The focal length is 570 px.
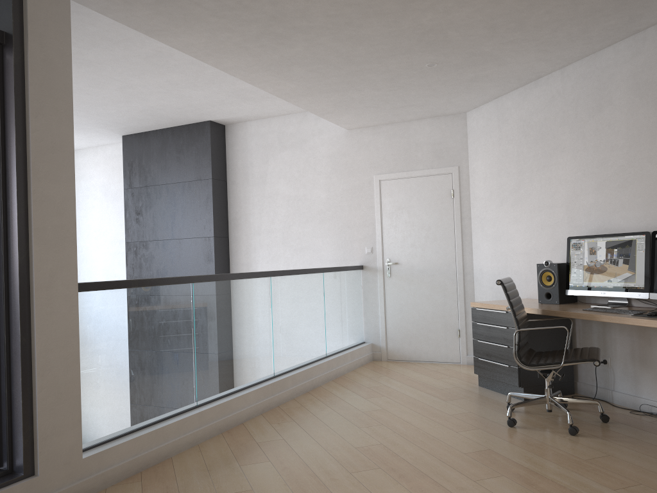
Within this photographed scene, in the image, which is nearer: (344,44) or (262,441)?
(262,441)

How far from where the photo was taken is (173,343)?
12.2 ft

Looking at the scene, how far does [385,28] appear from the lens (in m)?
3.80

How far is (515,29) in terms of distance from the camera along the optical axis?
3.89 metres

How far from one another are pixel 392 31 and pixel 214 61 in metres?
1.37

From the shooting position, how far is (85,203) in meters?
8.59

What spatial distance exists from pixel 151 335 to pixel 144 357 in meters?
0.14

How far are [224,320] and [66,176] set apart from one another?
1.68m

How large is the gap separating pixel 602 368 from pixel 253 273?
284 cm

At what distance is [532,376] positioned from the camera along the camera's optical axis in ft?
14.8

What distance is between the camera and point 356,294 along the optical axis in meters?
6.46

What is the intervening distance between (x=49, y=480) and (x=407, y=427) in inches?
87.6

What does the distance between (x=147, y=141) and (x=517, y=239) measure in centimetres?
499

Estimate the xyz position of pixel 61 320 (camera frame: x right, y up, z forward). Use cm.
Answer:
(-134, -37, 284)

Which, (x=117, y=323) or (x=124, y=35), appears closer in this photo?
(x=117, y=323)

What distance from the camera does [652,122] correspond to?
3951 millimetres

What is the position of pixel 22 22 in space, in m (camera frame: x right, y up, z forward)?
(-1.48, 1.09, 2.76)

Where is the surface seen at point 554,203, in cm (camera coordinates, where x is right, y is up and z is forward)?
(194, 37, 489)

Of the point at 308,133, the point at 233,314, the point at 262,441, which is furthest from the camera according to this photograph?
the point at 308,133

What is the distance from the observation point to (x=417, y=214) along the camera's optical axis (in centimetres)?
634

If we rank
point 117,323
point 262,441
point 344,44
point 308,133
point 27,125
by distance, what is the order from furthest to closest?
1. point 308,133
2. point 344,44
3. point 262,441
4. point 117,323
5. point 27,125

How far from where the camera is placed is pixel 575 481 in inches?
114

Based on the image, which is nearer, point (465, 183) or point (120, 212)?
point (465, 183)
